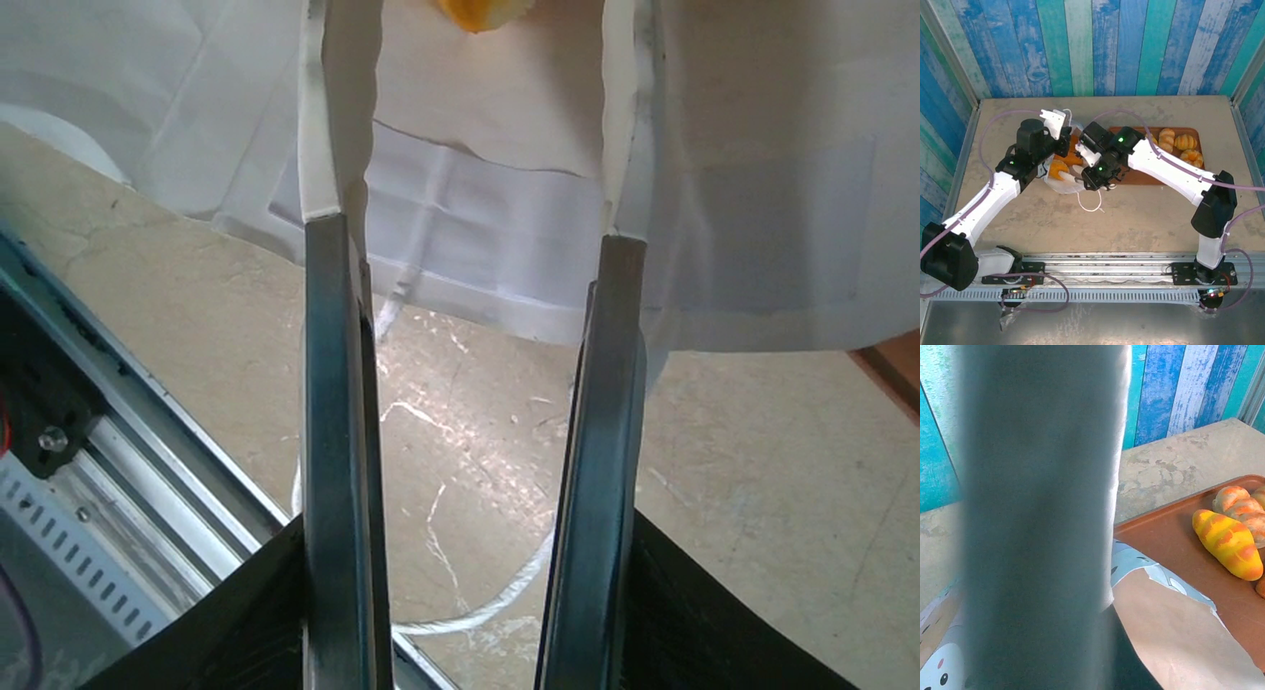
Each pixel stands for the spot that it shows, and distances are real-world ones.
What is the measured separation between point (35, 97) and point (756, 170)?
11.80 inches

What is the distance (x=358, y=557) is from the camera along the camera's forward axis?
77 millimetres

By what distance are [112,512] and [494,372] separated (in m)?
0.250

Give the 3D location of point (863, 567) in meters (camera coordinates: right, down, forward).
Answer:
(0.169, 0.094, 0.233)

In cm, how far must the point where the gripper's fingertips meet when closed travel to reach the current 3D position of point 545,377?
16.3

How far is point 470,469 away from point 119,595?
24.7 centimetres

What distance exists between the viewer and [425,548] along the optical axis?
0.284 metres

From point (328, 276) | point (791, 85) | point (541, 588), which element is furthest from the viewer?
point (541, 588)

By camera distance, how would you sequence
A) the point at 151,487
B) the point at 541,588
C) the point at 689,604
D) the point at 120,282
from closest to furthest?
1. the point at 689,604
2. the point at 541,588
3. the point at 120,282
4. the point at 151,487

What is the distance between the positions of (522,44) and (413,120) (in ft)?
0.167

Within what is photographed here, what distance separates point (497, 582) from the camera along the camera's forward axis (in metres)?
0.278

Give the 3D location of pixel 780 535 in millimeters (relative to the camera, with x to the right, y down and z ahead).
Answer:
(137, 83, 240)

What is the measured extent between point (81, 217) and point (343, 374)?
0.299 meters

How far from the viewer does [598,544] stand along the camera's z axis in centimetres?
7.6

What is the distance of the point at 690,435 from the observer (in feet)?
0.794

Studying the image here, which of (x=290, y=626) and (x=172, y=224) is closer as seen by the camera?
(x=290, y=626)

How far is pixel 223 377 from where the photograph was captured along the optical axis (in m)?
0.297

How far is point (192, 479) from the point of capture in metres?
0.317

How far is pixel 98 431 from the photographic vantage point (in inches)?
12.91

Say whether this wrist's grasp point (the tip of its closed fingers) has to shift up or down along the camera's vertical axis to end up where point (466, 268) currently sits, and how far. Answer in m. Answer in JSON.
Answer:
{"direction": "up", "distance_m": 0.061}

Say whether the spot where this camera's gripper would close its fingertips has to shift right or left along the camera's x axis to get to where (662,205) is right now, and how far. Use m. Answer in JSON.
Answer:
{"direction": "right", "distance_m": 0.072}

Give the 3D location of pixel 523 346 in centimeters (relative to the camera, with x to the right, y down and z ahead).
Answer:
(2.9, 0.2, 25.3)

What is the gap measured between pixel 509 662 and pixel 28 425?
0.304 metres

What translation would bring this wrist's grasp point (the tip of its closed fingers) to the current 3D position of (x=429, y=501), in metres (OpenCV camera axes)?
(-0.016, 0.047, 0.183)

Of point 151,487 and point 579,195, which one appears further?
point 151,487

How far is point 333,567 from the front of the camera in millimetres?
77

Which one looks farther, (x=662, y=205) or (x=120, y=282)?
(x=120, y=282)
